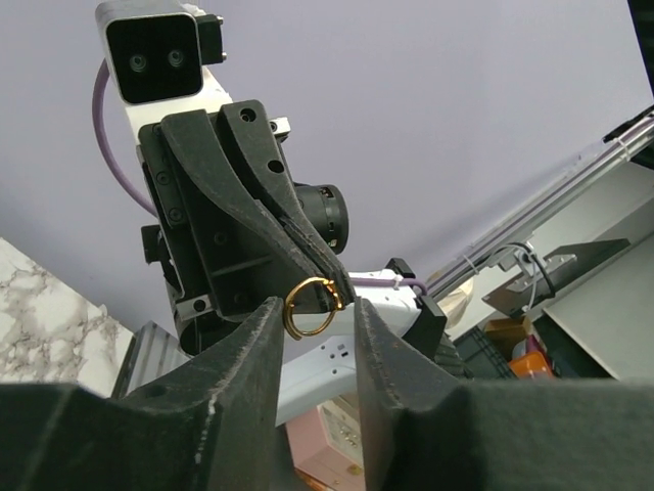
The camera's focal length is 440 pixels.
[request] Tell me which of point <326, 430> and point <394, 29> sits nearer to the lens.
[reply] point <394, 29>
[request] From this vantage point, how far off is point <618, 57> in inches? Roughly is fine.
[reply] 28 inches
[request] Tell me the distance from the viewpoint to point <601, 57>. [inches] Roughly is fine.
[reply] 27 inches
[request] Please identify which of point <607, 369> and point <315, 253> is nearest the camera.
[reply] point <315, 253>
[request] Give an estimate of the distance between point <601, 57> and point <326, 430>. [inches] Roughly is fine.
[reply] 32 inches
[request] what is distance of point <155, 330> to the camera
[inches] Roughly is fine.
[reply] 31 inches
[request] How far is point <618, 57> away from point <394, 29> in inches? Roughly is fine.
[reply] 15 inches
